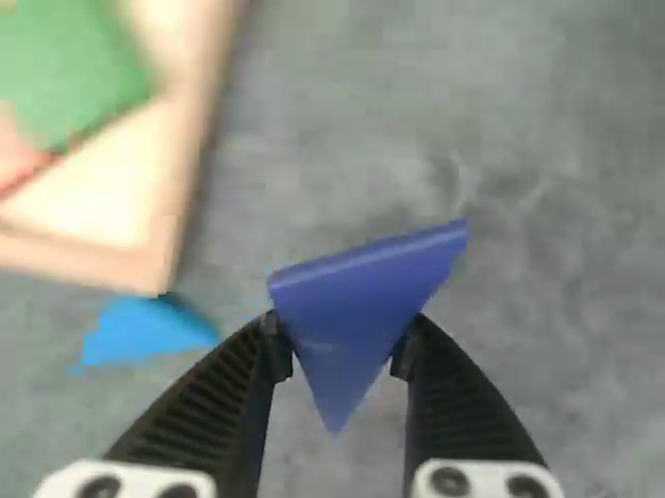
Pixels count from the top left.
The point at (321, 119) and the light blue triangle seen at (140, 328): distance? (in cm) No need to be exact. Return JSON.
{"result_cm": 9}
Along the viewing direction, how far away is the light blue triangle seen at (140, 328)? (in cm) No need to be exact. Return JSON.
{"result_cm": 15}
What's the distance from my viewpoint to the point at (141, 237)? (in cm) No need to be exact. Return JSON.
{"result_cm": 15}
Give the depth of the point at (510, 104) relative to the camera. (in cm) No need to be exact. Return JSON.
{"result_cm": 14}
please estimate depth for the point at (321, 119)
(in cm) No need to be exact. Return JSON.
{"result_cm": 14}
